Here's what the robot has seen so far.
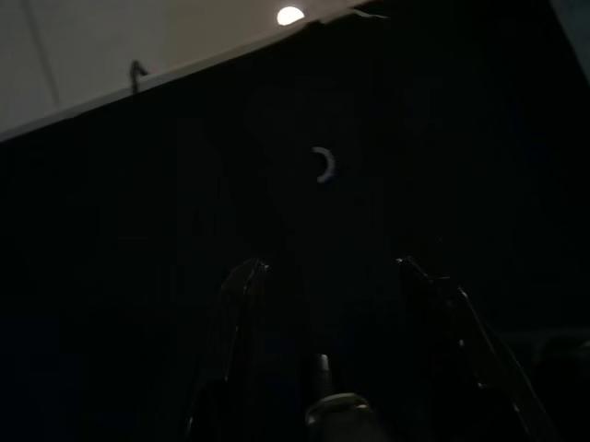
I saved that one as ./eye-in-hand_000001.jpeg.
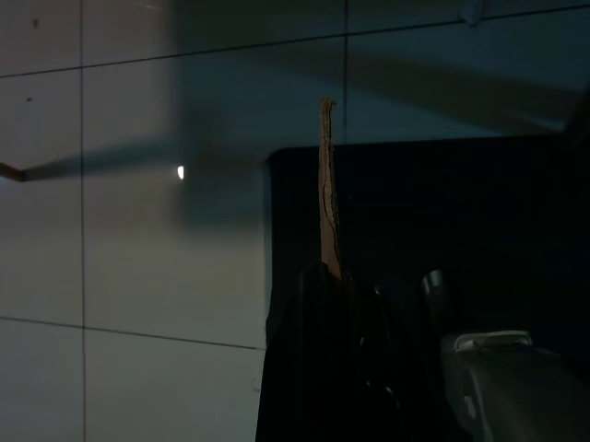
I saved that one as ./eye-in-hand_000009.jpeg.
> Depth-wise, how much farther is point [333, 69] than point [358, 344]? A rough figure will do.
607 mm
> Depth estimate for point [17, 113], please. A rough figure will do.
873 mm
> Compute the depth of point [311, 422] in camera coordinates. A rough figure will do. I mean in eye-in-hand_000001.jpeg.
372 mm
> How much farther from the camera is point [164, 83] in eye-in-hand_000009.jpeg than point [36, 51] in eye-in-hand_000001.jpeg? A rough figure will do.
121 mm
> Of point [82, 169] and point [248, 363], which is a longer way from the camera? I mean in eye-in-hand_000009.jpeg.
Point [82, 169]
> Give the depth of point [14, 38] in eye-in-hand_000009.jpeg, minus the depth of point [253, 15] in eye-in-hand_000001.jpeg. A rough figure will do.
180 mm
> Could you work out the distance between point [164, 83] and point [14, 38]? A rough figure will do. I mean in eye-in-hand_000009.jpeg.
427 mm
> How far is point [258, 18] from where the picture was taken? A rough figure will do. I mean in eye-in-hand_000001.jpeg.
695 mm
